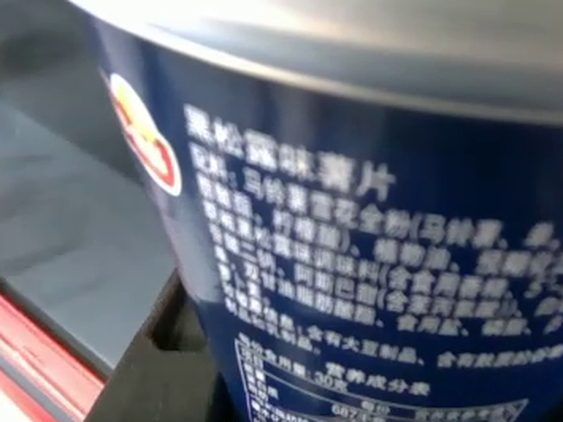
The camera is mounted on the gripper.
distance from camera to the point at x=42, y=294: 15 inches
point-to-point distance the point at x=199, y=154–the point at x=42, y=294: 14 inches
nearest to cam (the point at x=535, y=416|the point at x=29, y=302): the point at x=535, y=416
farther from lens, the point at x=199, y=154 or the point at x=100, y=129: the point at x=100, y=129
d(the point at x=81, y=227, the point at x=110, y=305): 3 inches
